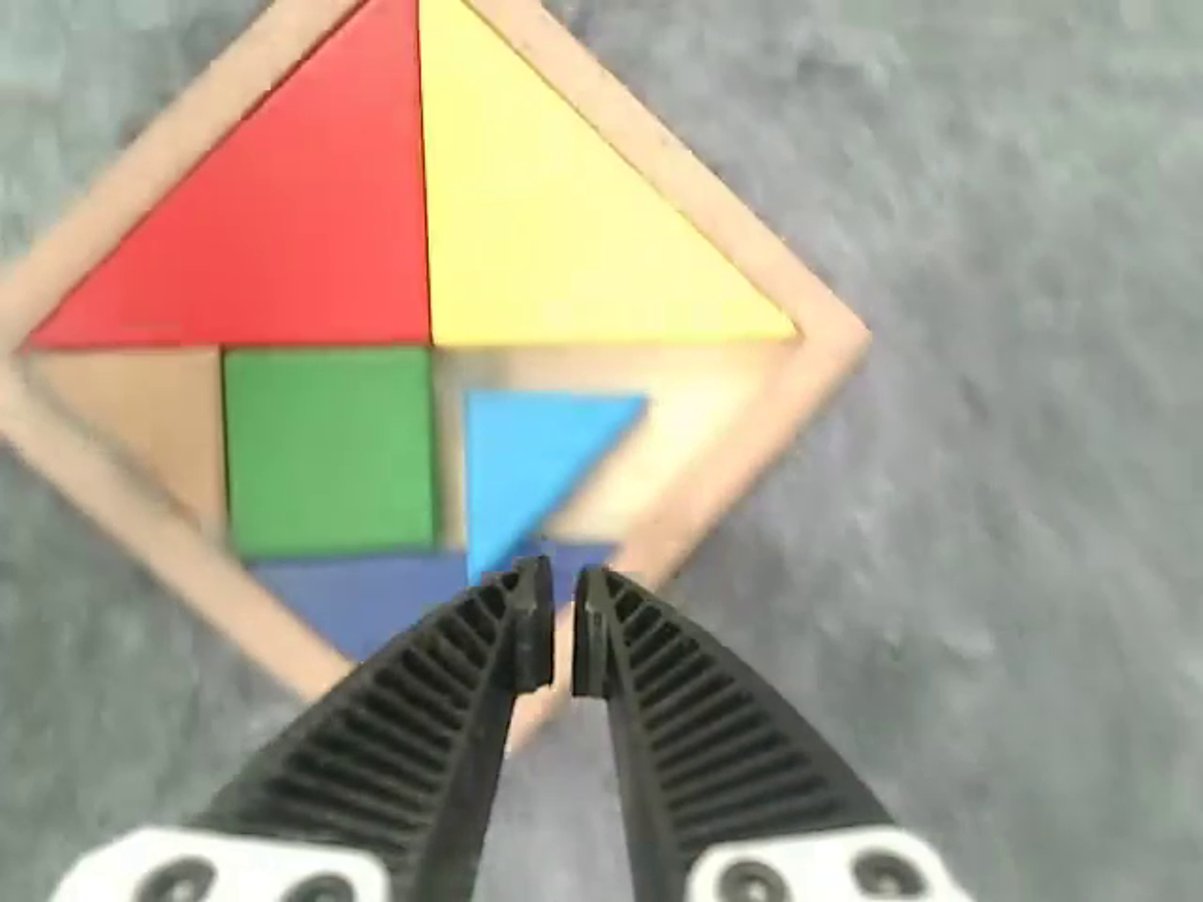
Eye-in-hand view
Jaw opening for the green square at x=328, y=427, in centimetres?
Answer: 3.6 centimetres
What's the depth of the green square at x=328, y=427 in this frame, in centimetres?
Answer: 15.3 centimetres
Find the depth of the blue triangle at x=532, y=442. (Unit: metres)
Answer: 0.160 metres
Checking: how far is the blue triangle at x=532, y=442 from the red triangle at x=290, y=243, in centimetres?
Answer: 5.6 centimetres
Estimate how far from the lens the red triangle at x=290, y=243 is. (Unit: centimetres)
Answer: 15.4 centimetres
